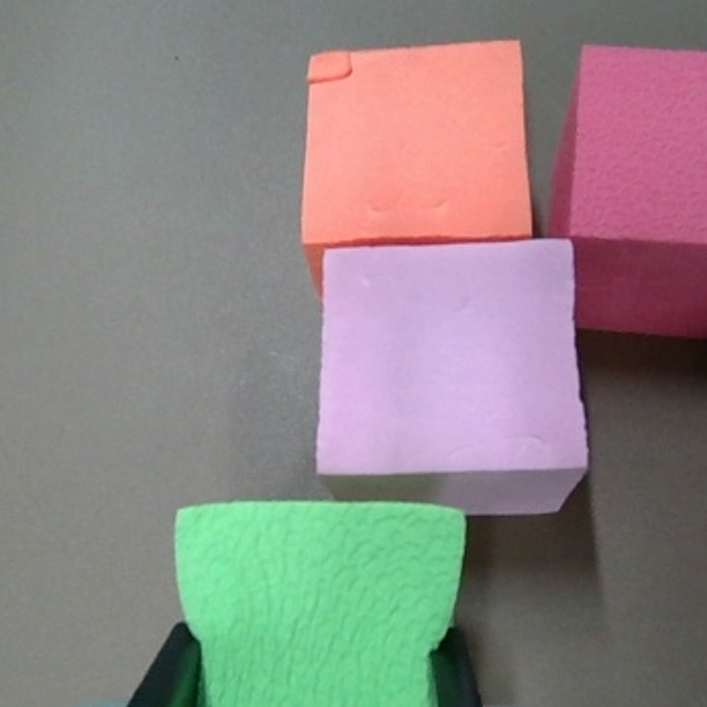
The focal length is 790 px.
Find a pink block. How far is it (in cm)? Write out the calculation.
Position in the image: (449, 365)
Edges: (322, 377), (577, 377)
Size in the image = 577 - 322 = 255 px
Real size ≈ 6.1 cm
Distance = focal length · real size / size in the image = 790 · 6.1 / 255 = 18.9 cm
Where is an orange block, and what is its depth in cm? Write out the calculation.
Position in the image: (416, 157)
Edges: (304, 171), (524, 157)
Size in the image = √((524 - 304)² + (171 - 157)²) = 220 px
Real size ≈ 5.8 cm
Distance = focal length · real size / size in the image = 790 · 5.8 / 220 = 20.8 cm
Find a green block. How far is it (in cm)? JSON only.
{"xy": [316, 602], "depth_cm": 15.1}
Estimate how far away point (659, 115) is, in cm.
20.7
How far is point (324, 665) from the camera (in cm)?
14.9
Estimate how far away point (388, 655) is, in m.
0.149
